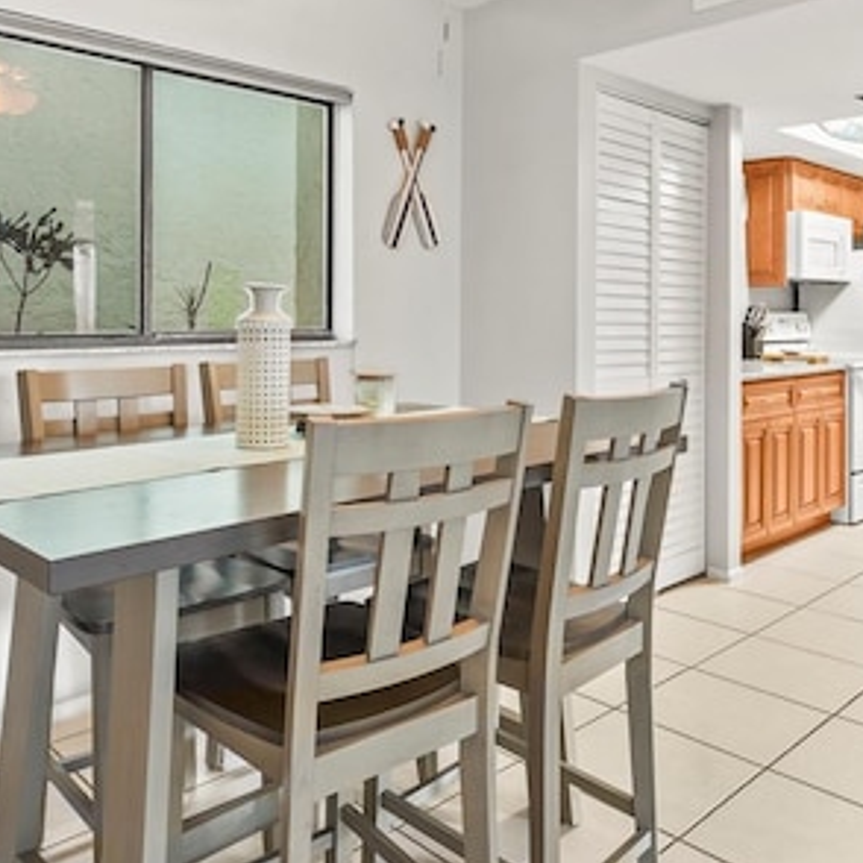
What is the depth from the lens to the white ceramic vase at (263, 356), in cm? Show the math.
Edge pixels: (263, 283), (263, 450)
Physical size parallel to the image plane ≈ 37.3 cm
Apparent size = 450 - 283 = 167 px
Focal length ≈ 880 px
Depth = focal length × physical size / apparent size = 880 × 37.3 / 167 = 196.6 cm
